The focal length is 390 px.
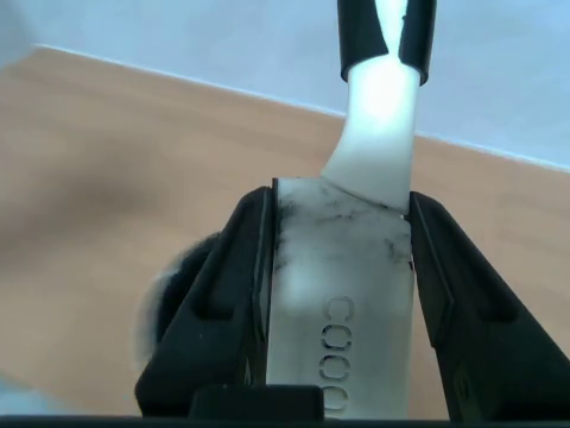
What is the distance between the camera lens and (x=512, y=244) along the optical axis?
1.645 ft

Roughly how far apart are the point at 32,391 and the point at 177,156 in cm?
41.8

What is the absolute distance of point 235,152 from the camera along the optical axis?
27.86 inches

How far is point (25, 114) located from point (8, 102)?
0.063m

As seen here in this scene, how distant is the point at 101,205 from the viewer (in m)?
0.642

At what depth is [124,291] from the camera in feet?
1.692

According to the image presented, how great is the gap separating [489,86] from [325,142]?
27.2 centimetres

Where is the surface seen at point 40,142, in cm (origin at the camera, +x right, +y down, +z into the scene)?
(-48.9, -14.5, 80.0)

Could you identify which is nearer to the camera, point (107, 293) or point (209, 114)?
point (107, 293)

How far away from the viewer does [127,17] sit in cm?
77.7

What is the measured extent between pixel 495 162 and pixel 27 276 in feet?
2.337

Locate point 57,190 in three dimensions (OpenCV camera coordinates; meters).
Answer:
(-0.389, -0.040, 0.682)

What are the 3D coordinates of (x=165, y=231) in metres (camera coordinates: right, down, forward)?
(-0.177, 0.026, 0.585)

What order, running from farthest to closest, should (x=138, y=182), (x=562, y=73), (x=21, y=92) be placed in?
(x=21, y=92) > (x=138, y=182) > (x=562, y=73)

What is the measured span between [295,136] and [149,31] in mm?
364

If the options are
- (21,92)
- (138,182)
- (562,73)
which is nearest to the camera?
(562,73)

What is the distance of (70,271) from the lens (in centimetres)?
55.1

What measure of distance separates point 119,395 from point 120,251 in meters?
0.211

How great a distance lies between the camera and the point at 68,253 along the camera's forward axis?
1.886 feet

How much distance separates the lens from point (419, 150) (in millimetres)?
620

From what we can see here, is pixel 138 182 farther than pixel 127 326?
Yes

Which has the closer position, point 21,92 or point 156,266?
point 156,266

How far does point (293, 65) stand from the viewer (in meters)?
0.662
